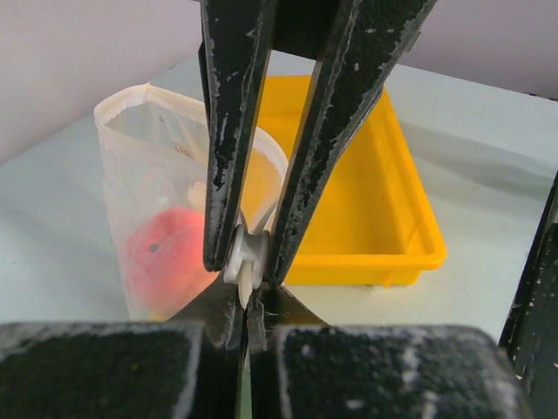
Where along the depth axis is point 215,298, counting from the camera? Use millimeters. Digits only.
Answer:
92
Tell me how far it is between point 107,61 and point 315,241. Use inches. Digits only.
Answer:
20.9
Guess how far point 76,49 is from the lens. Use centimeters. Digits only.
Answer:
62.1
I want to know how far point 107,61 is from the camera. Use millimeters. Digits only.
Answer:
679
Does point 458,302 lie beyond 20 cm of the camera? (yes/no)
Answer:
yes
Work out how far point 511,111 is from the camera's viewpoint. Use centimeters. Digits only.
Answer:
64.2
